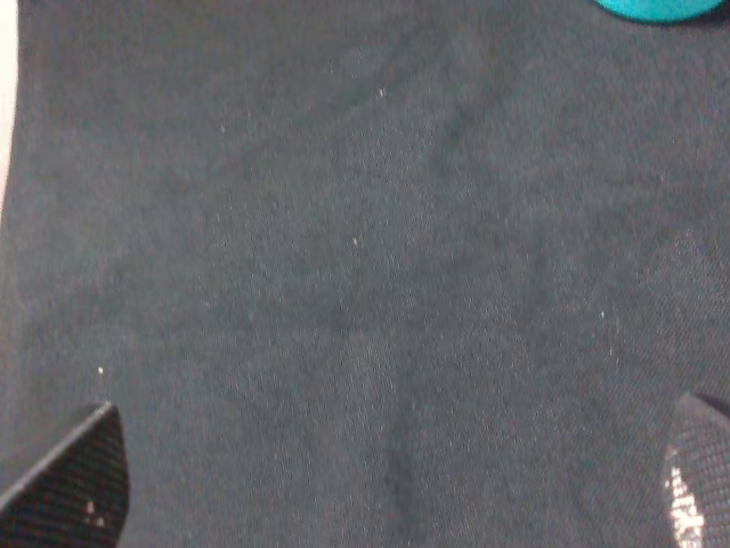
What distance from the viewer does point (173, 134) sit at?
48.8 centimetres

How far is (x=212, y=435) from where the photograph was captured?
0.379 meters

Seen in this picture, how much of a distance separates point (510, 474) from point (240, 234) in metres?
0.216

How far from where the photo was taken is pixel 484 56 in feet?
1.559

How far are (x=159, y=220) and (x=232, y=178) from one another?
0.179 ft

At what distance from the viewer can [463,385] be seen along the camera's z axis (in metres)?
0.370

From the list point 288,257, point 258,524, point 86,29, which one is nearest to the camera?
point 258,524

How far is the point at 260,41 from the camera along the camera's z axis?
51.7 centimetres

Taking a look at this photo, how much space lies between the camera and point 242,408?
38.4 cm

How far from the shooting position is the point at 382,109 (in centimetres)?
46.8

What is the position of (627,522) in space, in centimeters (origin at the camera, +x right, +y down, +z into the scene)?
(12.3, 11.7, 32.7)

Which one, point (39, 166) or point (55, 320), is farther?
point (39, 166)

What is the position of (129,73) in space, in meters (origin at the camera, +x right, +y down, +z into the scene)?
(-0.176, -0.148, 0.524)

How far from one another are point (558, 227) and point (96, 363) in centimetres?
28.2

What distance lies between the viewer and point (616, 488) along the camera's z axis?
0.335 metres

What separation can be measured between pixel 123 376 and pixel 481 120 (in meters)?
0.271

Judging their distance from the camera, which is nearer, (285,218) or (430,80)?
(285,218)

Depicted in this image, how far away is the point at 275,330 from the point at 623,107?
0.255 meters

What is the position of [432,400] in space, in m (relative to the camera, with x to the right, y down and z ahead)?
(0.036, 0.069, 0.369)

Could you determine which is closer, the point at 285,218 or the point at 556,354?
the point at 556,354

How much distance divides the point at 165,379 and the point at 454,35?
30.1 centimetres

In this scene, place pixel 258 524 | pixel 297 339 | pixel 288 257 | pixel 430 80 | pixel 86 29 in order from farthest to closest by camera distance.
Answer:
1. pixel 86 29
2. pixel 430 80
3. pixel 288 257
4. pixel 297 339
5. pixel 258 524

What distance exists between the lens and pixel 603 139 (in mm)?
428
